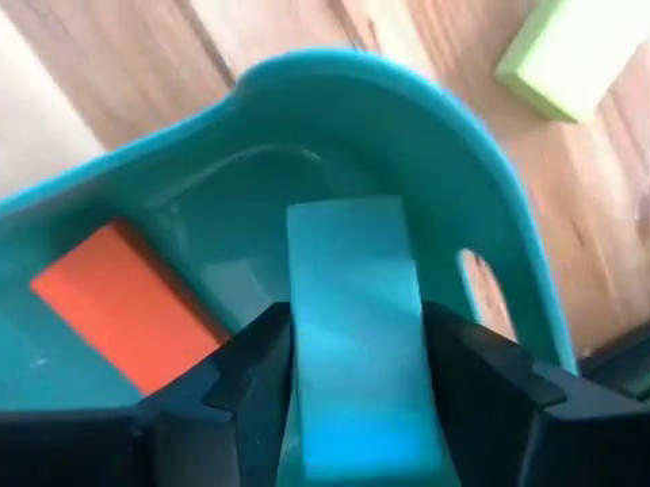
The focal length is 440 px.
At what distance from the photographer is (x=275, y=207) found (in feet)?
0.477

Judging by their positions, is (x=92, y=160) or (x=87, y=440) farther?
(x=92, y=160)

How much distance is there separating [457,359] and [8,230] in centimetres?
13.4

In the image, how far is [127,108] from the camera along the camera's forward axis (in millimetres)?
130

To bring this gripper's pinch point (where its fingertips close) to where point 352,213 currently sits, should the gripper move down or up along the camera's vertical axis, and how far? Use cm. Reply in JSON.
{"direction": "up", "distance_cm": 2.6}

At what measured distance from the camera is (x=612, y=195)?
16.4cm

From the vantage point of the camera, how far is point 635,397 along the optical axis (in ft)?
0.577

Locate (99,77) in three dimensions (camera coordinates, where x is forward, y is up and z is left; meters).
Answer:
(0.127, 0.048, 0.065)

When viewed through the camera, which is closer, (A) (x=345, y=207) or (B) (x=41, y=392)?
(A) (x=345, y=207)

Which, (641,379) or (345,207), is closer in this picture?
(345,207)

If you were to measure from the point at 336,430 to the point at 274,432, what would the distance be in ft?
0.041

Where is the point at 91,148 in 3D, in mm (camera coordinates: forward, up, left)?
(132, 29, 71)

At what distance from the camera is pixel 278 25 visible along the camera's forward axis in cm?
12.9

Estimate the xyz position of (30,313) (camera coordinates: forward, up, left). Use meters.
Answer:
(0.142, -0.023, 0.096)

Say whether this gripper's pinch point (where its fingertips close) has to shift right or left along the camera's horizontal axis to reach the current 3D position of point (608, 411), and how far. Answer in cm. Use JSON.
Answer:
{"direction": "right", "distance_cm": 2.7}

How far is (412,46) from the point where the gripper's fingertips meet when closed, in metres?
0.086

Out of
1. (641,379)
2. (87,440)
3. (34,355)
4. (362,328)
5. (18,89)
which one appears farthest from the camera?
(641,379)

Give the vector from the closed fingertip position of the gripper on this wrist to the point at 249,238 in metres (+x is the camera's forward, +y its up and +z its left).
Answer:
(0.038, 0.021, 0.035)

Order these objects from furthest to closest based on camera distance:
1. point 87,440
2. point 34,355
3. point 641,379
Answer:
1. point 641,379
2. point 34,355
3. point 87,440

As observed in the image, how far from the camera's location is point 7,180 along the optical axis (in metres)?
0.132

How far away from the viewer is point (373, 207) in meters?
0.099

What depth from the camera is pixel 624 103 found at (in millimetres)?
153

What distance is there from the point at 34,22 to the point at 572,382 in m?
0.152

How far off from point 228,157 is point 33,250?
0.068 meters

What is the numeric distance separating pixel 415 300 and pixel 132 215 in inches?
3.70

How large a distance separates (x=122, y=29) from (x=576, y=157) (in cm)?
15.3

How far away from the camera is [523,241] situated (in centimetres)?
7.0
